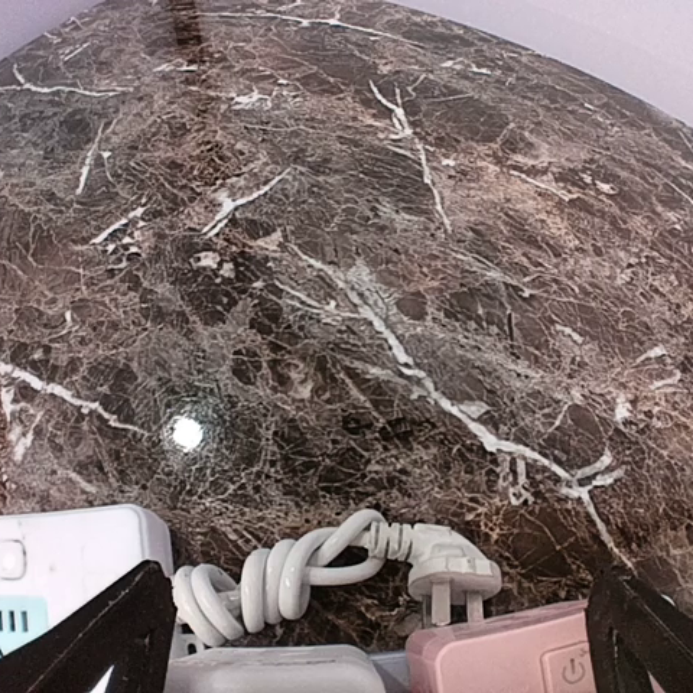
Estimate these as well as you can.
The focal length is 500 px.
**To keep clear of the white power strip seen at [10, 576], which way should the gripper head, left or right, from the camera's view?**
right

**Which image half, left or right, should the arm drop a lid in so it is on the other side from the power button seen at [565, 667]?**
left

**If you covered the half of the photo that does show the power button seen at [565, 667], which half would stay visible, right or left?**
left

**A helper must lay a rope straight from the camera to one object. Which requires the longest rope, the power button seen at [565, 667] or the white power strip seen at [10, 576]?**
the white power strip

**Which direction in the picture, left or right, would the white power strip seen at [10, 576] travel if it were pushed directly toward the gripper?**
right

